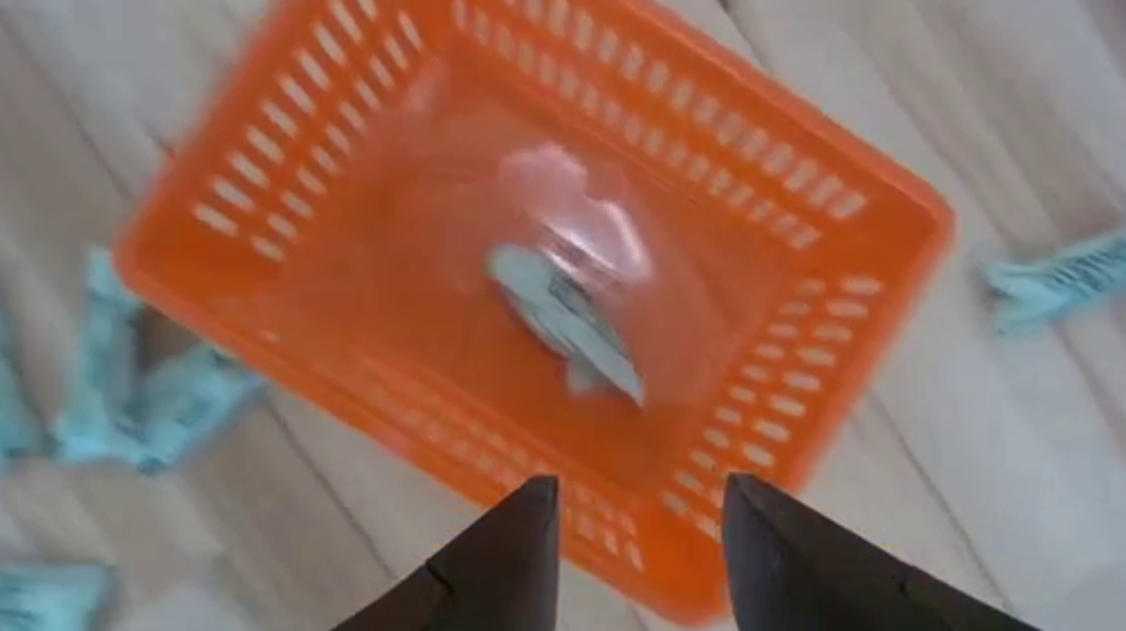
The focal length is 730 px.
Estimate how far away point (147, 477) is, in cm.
20.8
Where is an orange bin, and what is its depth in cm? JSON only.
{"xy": [468, 111], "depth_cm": 21.1}
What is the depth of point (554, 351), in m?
0.211
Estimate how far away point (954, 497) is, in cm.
22.4
